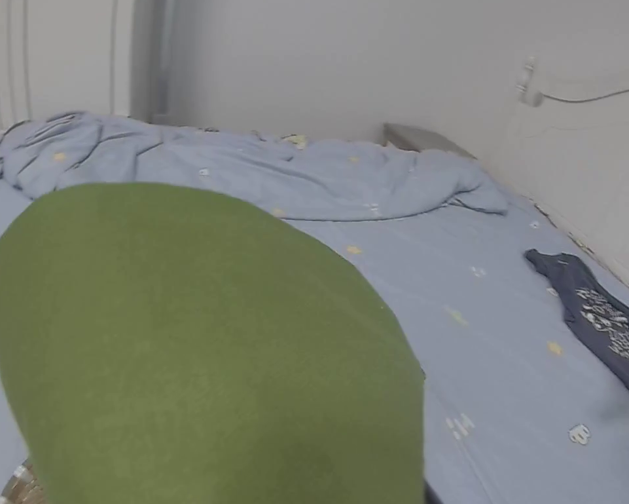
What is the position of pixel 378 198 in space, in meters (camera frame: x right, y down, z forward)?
(0.161, -0.138, 0.842)

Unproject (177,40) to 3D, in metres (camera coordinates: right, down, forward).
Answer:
(-0.612, -0.919, 1.298)

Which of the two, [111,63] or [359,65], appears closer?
[111,63]

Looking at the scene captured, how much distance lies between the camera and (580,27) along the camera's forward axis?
96.2 centimetres

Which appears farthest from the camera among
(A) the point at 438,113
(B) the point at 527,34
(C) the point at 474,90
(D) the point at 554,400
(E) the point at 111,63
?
(A) the point at 438,113

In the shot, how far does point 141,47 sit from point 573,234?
1.741 meters

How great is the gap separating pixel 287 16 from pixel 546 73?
45.90 inches

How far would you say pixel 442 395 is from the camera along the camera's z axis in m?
0.432

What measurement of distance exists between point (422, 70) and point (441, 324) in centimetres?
163.4

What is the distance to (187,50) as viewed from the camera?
1341mm

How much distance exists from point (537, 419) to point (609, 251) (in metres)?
0.924

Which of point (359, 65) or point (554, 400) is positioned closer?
point (554, 400)

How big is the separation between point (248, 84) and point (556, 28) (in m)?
1.413

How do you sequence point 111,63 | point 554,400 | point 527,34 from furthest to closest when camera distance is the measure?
point 527,34
point 111,63
point 554,400

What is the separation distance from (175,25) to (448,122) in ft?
4.874

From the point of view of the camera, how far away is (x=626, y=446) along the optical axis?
37.3 cm

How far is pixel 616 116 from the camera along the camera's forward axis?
0.884 m

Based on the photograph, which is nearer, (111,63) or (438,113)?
(111,63)

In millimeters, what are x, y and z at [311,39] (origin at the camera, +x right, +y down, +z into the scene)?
(-31, -1002, 1454)

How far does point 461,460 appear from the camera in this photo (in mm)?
352

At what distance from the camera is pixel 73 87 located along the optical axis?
2.908 ft

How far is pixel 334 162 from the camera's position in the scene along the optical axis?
3.021ft

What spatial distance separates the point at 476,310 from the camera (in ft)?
1.989
